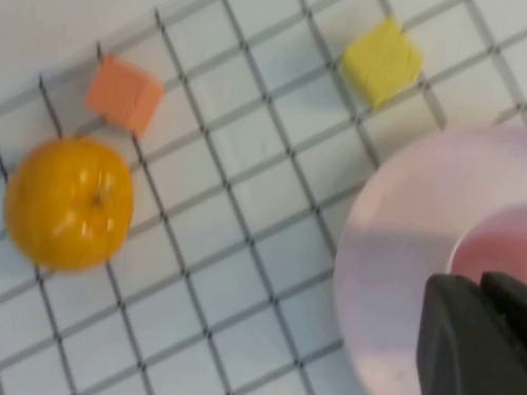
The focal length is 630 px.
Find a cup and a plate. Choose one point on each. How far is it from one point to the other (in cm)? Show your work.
Cup: pixel (517, 241), depth ≈ 38.7 cm
Plate: pixel (452, 179), depth ≈ 40.8 cm
Offset across the image ≈ 4.9 cm
Depth offset = 40.8 − 38.7 = 2.1 cm
Distance = √(offset across the image² + depth offset²) = √(4.9² + 2.1²) = 5.3 cm
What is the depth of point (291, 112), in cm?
45.6
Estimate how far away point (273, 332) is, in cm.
43.8
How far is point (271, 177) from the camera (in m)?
0.457
